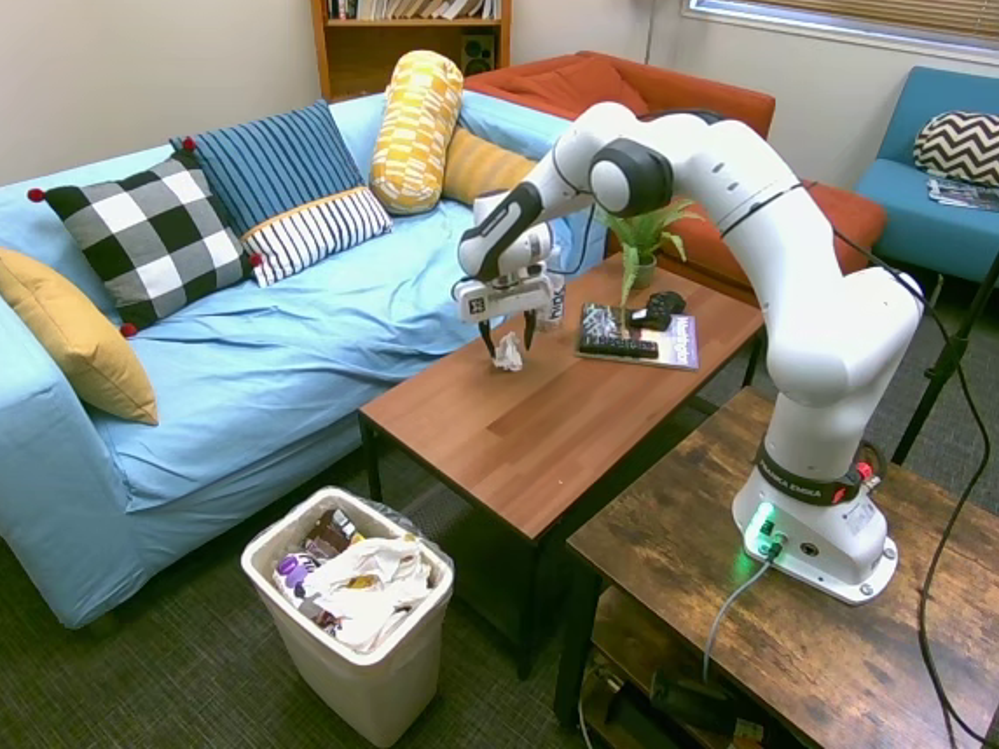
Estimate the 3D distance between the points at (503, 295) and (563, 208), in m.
0.35
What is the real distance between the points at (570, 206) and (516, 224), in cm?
9.2
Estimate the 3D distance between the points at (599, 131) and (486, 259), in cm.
31.5
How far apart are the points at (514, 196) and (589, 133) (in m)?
0.17
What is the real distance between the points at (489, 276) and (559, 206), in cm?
20.2
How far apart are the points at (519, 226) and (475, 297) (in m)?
0.30
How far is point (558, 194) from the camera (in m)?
1.06
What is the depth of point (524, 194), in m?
1.08
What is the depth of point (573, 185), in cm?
104.1
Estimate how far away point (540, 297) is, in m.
1.42
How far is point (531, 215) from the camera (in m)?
1.08
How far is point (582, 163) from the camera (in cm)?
100.5
